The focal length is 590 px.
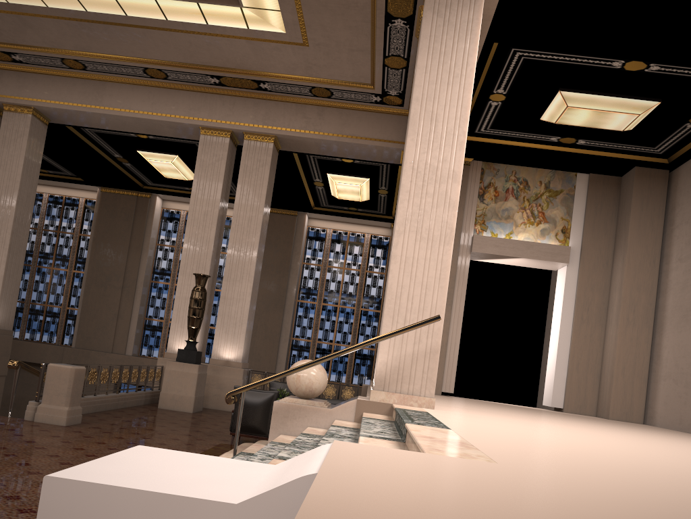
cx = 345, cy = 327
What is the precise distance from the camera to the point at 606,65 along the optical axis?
927cm

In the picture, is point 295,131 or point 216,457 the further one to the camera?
point 295,131

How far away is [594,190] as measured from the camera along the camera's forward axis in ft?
43.8

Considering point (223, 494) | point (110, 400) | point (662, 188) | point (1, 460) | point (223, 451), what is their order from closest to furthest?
point (223, 494)
point (1, 460)
point (223, 451)
point (110, 400)
point (662, 188)

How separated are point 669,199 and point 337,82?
7456 mm

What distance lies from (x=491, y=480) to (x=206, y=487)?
1.05m

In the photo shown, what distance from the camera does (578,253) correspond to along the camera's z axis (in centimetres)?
1330

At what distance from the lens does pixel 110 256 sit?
2059 cm

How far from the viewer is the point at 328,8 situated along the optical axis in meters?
10.1

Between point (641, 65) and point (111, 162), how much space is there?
576 inches

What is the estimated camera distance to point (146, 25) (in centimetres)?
1150

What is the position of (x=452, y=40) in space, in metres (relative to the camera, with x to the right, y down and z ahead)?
(1.27, -3.41, 7.08)

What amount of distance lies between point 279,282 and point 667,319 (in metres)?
12.1

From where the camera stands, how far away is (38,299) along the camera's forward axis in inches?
837

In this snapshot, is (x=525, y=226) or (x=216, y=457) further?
(x=525, y=226)

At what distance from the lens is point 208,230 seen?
13.6 metres

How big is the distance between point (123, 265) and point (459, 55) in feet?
53.4

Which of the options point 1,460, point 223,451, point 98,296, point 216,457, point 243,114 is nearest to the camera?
point 216,457

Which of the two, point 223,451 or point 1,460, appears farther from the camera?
point 223,451

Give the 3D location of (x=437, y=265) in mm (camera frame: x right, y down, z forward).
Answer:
(1067, -717, 6889)

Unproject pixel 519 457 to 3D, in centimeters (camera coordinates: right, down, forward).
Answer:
(91, 68, 310)

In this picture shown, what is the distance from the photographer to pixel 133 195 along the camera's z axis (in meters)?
20.7

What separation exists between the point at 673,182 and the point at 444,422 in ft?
34.3
